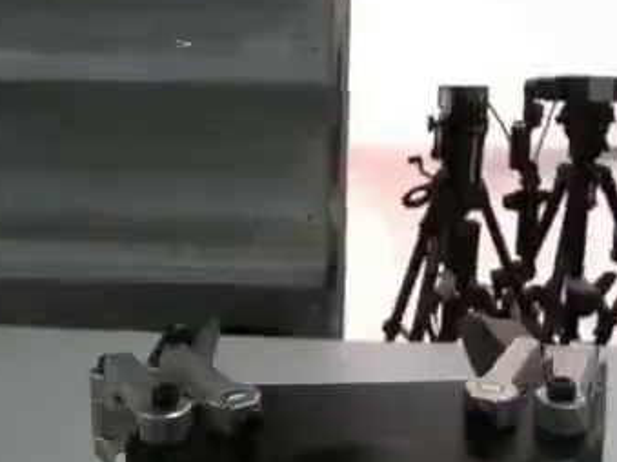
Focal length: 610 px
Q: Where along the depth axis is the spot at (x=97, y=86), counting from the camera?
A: 1.420 m
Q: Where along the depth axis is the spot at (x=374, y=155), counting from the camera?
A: 1.583 m
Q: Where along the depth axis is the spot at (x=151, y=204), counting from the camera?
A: 1.456 m
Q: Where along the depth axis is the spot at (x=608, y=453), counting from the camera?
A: 0.413 m
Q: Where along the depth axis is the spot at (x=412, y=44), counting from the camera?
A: 1.555 m
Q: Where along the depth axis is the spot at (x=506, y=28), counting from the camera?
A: 1.548 m
